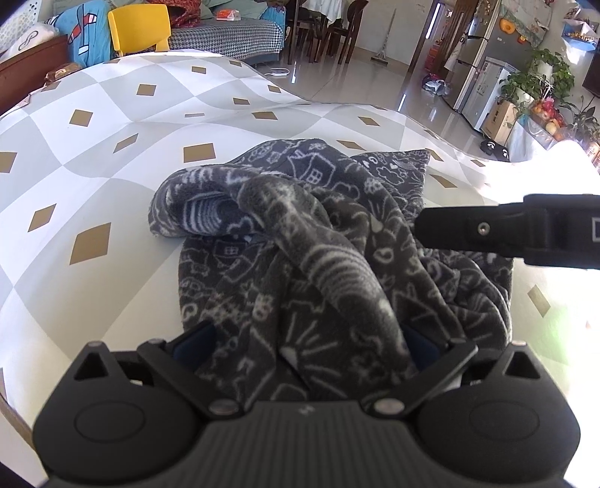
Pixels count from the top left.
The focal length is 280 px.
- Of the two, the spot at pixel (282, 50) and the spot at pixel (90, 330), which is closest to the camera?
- the spot at pixel (90, 330)
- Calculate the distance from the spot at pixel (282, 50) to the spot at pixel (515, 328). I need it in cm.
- 244.8 cm
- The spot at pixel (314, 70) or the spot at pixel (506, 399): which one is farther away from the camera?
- the spot at pixel (314, 70)
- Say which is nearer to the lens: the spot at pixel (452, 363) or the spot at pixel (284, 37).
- the spot at pixel (452, 363)
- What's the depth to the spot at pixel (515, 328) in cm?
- 25.4 cm
